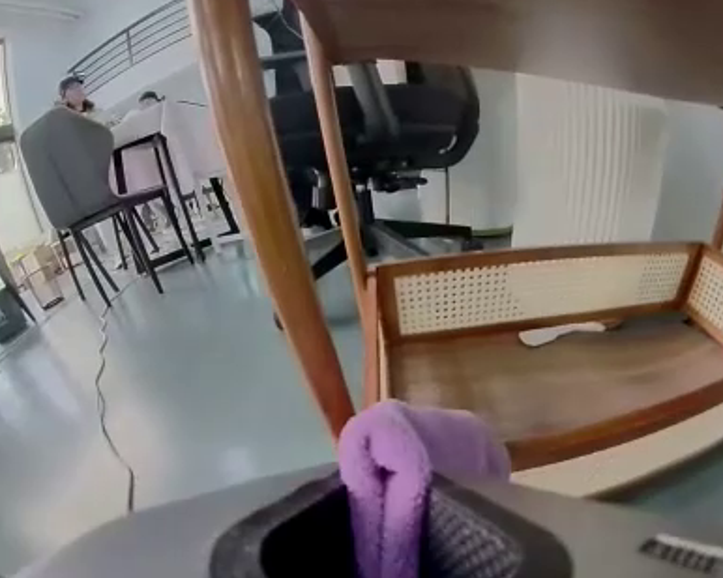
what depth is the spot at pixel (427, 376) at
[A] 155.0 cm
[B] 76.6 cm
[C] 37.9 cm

C

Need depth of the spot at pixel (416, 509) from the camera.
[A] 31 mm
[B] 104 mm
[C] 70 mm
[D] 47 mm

C

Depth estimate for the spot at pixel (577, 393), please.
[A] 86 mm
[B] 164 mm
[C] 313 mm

C

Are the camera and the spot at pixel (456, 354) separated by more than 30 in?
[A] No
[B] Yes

A

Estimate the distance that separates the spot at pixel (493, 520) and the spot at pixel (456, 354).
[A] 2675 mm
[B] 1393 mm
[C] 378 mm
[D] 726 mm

C

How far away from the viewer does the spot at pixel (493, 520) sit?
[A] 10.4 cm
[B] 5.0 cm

B

